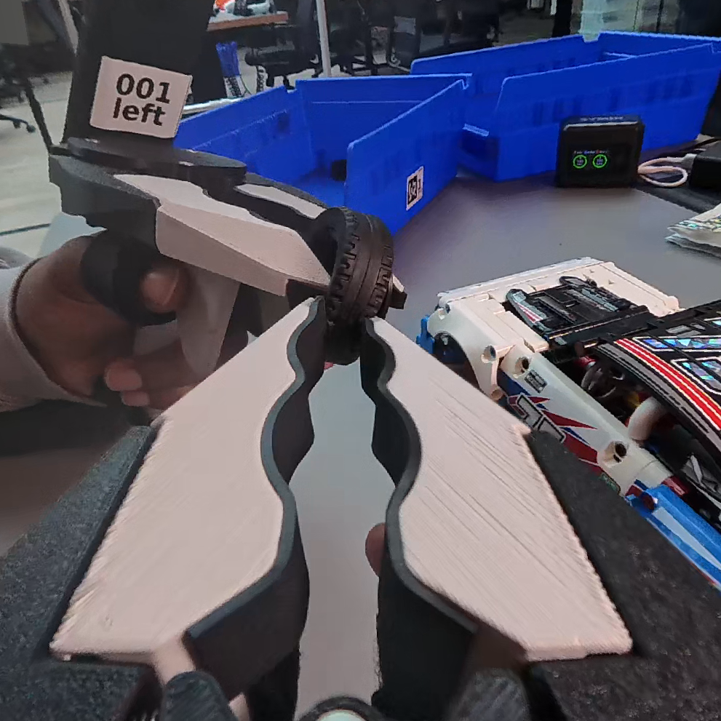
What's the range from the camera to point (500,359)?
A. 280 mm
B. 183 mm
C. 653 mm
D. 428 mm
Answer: A
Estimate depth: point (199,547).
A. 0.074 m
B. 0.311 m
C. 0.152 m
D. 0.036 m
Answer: A
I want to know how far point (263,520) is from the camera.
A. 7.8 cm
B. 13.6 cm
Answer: A
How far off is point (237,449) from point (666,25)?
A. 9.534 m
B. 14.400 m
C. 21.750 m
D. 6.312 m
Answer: D
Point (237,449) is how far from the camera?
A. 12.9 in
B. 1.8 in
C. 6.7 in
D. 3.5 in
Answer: D
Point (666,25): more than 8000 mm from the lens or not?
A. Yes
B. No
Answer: B
